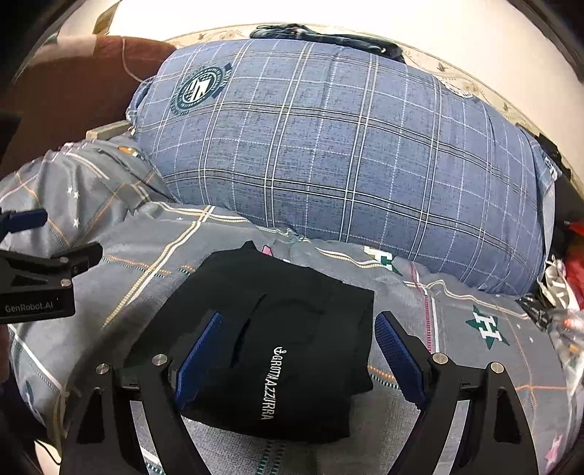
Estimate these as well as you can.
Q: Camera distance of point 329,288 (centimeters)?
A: 21.9cm
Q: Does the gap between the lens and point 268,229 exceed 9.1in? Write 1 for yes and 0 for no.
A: 1
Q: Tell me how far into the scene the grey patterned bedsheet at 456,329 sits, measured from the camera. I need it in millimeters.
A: 254mm
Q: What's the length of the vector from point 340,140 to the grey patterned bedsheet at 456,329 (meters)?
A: 0.381m
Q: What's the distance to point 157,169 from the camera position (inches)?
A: 17.6in
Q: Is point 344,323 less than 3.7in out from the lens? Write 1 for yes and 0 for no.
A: 0
